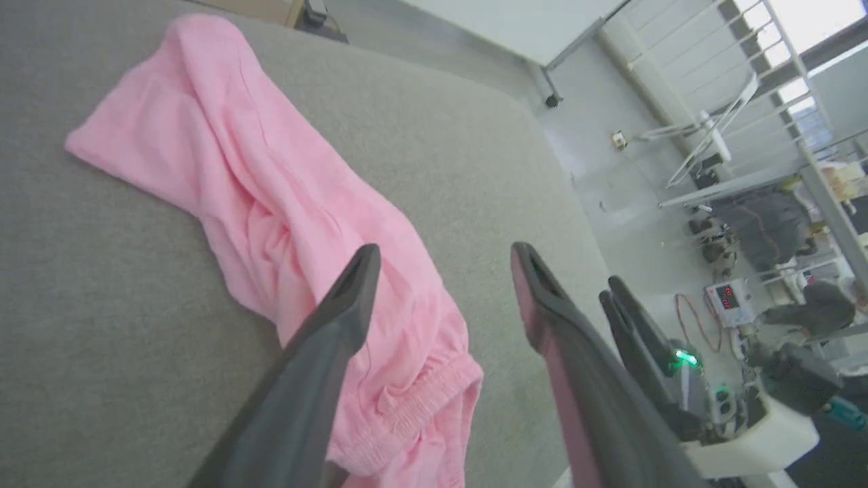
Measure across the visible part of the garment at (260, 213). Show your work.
Real span ≈ 30.5 cm
Edge pixels: (139, 65), (464, 462)
Apparent span = sqrt((464 - 139)^2 + (462 - 65)^2) = 513 px
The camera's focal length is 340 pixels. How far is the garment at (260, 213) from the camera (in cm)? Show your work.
Depth = focal length * real span / apparent span = 340 * 30.5 / 513 = 20.2 cm
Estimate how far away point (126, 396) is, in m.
0.138
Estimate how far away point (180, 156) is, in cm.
17.9
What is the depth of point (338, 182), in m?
0.222
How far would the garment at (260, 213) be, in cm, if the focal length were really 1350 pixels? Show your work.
Depth = focal length * real span / apparent span = 1350 * 30.5 / 513 = 80.3 cm
